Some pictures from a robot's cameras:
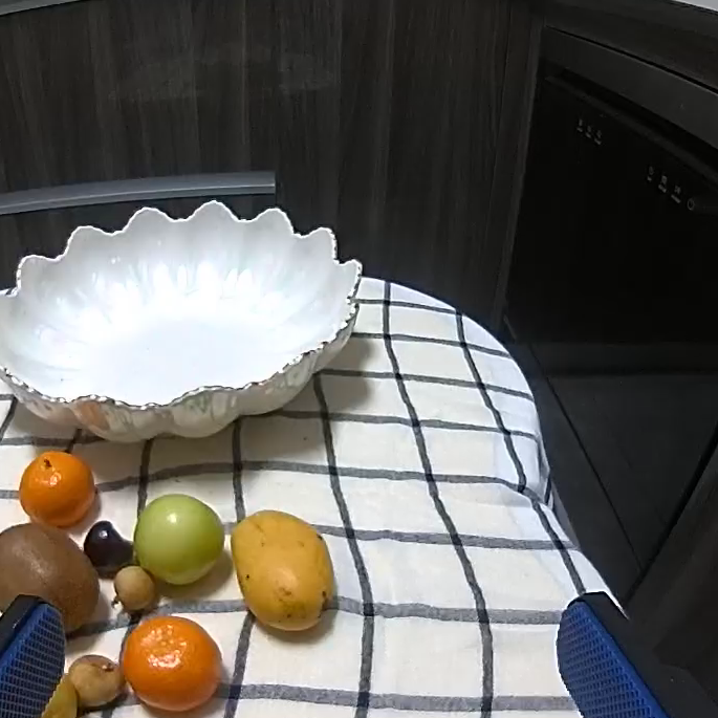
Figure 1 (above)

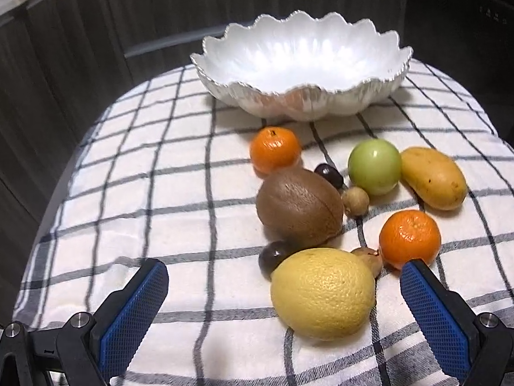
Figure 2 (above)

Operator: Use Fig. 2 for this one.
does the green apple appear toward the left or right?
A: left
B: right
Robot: B: right
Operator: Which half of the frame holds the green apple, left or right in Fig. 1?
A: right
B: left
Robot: B: left
